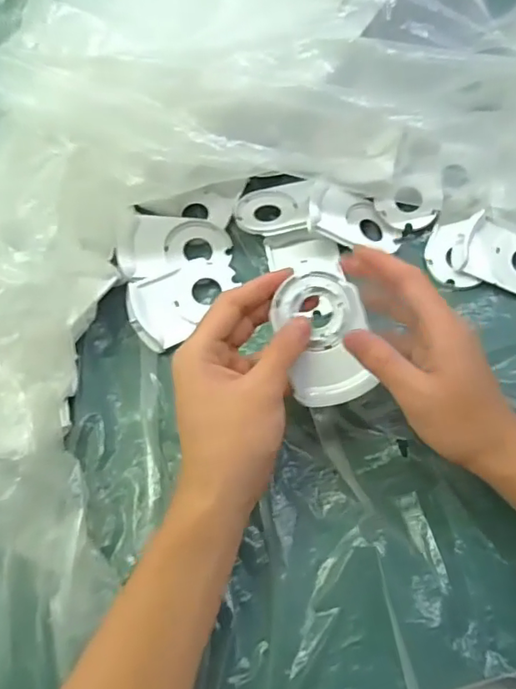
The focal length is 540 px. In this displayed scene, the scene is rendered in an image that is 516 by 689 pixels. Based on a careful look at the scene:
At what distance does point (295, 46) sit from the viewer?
38.3 centimetres

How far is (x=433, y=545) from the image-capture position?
33.2 centimetres

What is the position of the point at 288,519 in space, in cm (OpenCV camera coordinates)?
(2.4, 11.2, 34.9)

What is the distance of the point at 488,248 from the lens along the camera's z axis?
0.411 metres

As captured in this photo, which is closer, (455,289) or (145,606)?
(145,606)

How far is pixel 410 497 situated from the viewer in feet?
1.154

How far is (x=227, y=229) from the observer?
46.6cm

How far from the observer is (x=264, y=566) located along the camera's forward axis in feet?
1.143

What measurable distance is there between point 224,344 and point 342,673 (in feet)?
0.678

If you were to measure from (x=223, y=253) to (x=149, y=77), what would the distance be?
14.1 cm

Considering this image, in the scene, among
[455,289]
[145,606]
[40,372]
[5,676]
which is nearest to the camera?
[145,606]

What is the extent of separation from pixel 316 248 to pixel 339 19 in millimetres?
174

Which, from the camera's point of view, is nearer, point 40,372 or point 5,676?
point 5,676

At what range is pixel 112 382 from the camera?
42.3cm

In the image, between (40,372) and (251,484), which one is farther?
(40,372)

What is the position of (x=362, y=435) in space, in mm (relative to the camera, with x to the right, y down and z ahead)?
(77, 64, 371)

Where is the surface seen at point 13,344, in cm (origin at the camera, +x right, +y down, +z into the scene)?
(-14.0, 0.0, 36.5)

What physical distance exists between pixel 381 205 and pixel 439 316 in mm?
182

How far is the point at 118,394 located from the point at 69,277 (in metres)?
0.090

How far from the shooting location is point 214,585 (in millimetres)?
302

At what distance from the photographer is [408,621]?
0.311 metres

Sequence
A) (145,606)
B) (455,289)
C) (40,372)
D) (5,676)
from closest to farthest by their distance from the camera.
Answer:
1. (145,606)
2. (5,676)
3. (40,372)
4. (455,289)

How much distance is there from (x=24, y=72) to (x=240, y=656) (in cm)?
38.1
